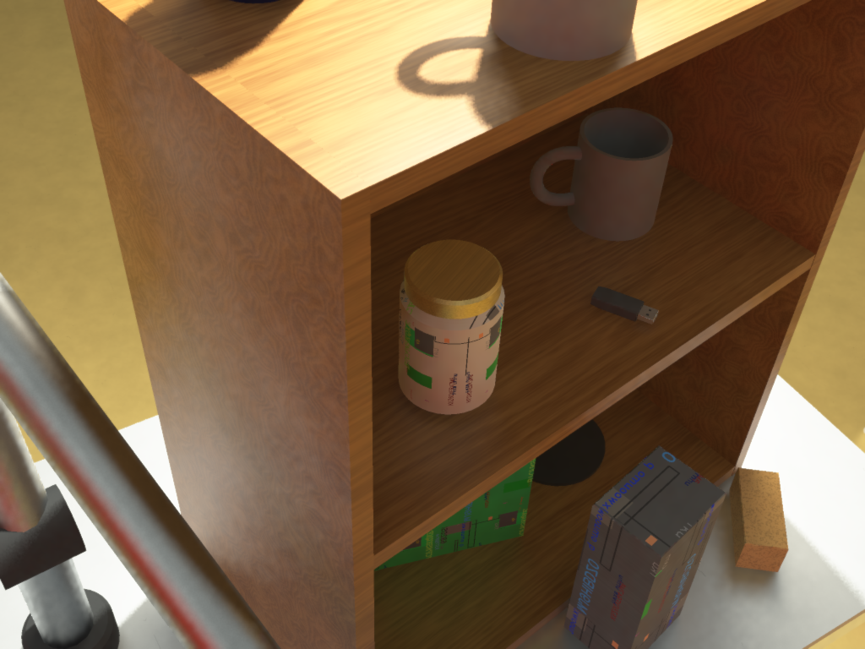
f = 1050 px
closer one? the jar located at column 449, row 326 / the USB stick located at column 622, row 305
The jar
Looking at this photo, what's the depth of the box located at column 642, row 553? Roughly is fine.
76 centimeters
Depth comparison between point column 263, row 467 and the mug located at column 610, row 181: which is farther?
The mug located at column 610, row 181
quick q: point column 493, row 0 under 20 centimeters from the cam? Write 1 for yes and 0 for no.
0
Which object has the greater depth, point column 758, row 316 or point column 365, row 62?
Point column 758, row 316
